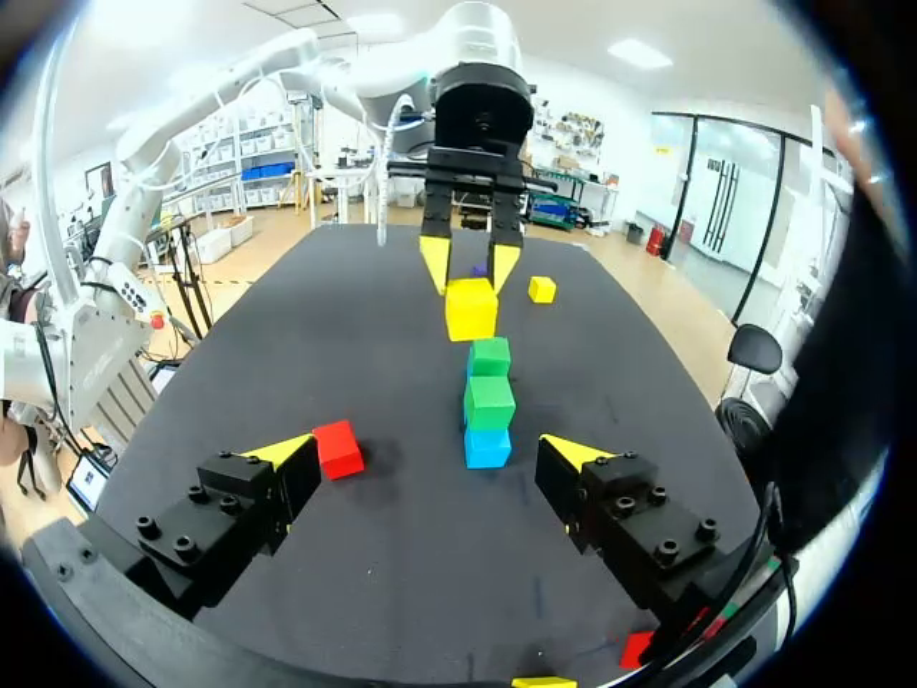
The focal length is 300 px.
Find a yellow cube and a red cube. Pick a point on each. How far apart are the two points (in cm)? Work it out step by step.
Yellow cube: at (469, 297), depth ≈ 18.9 cm
Red cube: at (338, 450), depth ≈ 19.2 cm
Offset across the image ≈ 13.7 cm
Depth offset = 19.2 − 18.9 = 0.3 cm
Distance = √(offset across the image² + depth offset²) = √(13.7² + 0.3²) = 13.7 cm
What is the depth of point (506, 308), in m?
0.42
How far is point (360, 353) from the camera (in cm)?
32.2
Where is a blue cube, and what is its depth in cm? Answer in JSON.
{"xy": [489, 447], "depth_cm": 20.8}
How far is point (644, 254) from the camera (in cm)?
328.2
